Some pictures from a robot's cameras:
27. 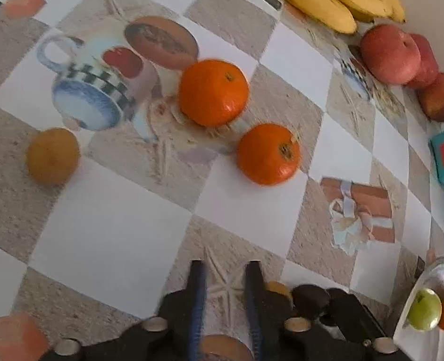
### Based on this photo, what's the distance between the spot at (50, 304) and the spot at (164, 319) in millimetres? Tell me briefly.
About 70 mm.

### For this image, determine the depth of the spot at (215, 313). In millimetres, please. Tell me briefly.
Estimated at 145 mm.

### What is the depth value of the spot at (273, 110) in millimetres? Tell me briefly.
Looks like 198 mm.

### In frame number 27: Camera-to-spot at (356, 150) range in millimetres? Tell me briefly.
Roughly 232 mm from the viewpoint.

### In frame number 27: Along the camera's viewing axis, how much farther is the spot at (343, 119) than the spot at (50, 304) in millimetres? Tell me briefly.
The spot at (343, 119) is farther by 123 mm.

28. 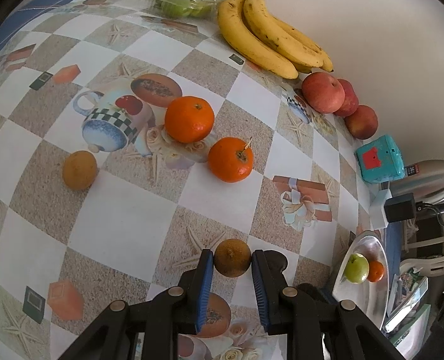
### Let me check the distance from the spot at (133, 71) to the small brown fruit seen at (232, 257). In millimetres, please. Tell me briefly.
Approximately 194 mm.

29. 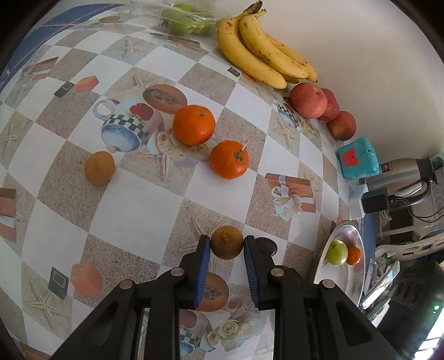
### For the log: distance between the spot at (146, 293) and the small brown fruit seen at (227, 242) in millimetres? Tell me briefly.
My estimate is 66 mm.

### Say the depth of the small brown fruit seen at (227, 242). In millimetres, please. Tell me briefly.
Roughly 117 mm from the viewpoint.

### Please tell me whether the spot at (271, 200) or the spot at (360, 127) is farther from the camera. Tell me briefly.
It would be the spot at (360, 127).

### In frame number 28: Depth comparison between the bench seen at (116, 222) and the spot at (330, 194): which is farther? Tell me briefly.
The farther one is the spot at (330, 194).

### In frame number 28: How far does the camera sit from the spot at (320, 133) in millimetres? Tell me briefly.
Maybe 268 mm.

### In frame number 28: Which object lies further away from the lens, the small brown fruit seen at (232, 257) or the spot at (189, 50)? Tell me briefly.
The spot at (189, 50) is the more distant one.

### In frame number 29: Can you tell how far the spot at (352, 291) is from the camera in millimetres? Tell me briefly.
The camera is 245 mm from the spot at (352, 291).

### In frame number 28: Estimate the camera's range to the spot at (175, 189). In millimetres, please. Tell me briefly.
That's 146 mm.

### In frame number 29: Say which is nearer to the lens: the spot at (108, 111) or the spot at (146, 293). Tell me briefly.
Looks like the spot at (146, 293).

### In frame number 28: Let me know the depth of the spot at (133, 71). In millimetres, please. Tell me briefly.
Close to 161 mm.

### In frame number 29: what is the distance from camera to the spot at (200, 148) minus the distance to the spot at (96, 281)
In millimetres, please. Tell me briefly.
About 71 mm further away.

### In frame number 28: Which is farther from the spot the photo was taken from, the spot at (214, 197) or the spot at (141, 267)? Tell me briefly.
The spot at (214, 197) is farther.

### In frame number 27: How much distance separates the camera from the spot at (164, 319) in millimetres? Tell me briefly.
The spot at (164, 319) sits about 82 mm away.

